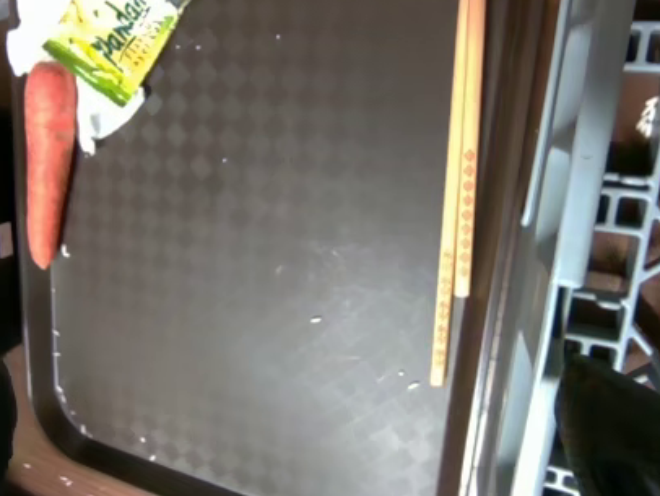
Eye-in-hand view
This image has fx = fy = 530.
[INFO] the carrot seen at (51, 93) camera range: 0.308 m.
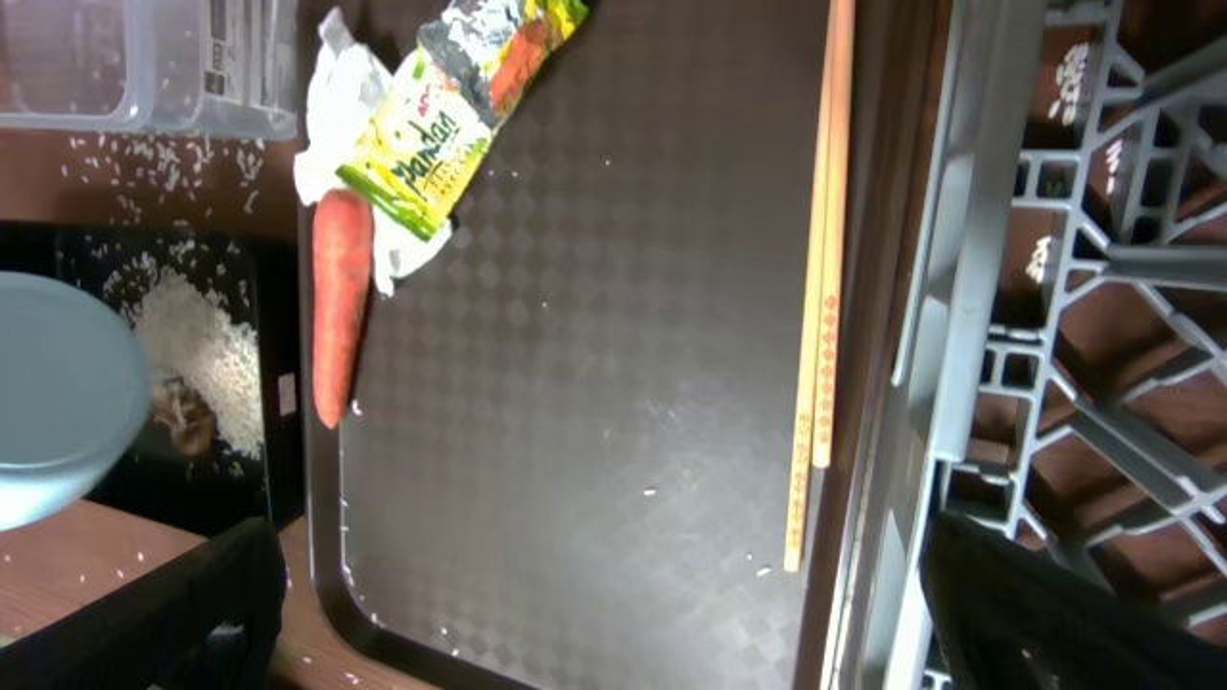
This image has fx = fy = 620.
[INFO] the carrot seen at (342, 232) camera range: 0.315 m.
